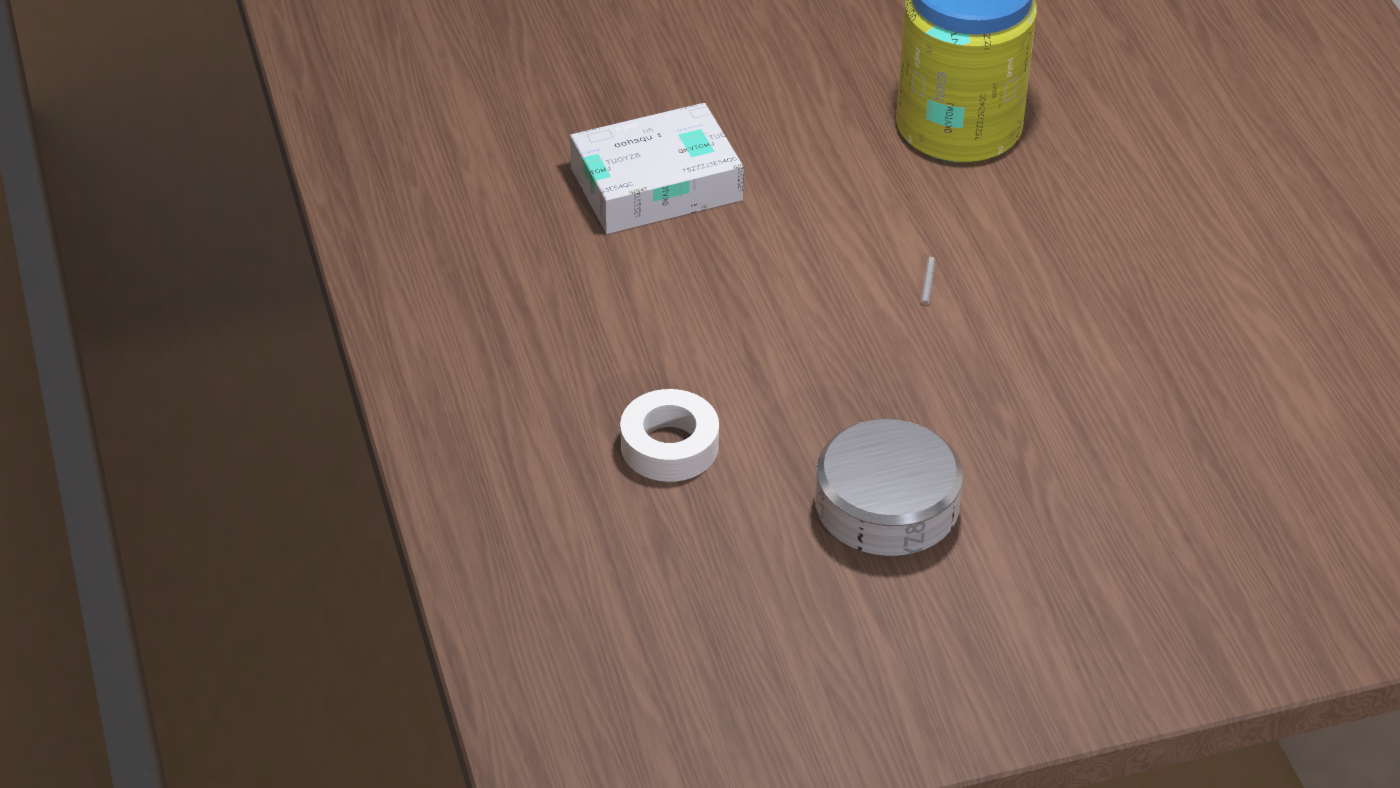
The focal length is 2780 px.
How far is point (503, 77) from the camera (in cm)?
192.5
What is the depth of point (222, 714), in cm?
265.4
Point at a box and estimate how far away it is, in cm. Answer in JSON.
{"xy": [656, 167], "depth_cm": 181.2}
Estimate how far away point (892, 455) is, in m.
1.625
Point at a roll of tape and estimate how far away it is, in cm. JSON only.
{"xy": [669, 455], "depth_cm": 164.5}
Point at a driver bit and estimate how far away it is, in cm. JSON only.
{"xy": [928, 281], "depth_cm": 177.5}
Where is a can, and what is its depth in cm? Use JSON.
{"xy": [888, 487], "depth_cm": 160.7}
